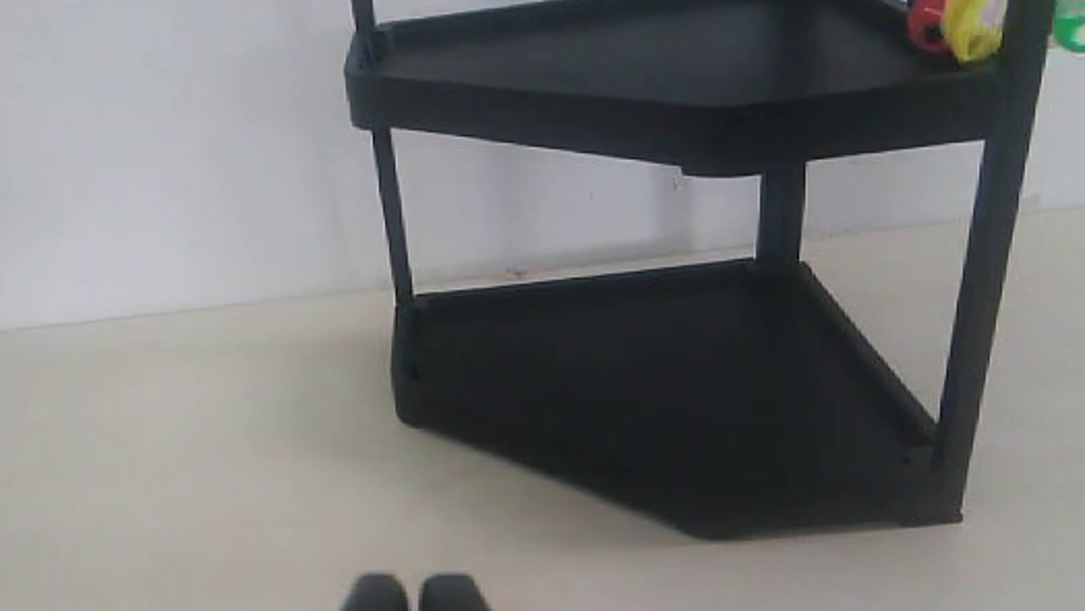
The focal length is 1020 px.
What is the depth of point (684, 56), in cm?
41.4
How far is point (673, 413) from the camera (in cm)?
49.4
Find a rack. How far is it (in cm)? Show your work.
Pixel: (673, 382)
Opposite edges: (390, 254), (1007, 254)
Size in the image = 1007 - 390 = 617 px
Real size ≈ 29.3 cm
Depth = focal length * real size / size in the image = 1020 * 29.3 / 617 = 48.4 cm
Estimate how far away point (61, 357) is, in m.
0.68
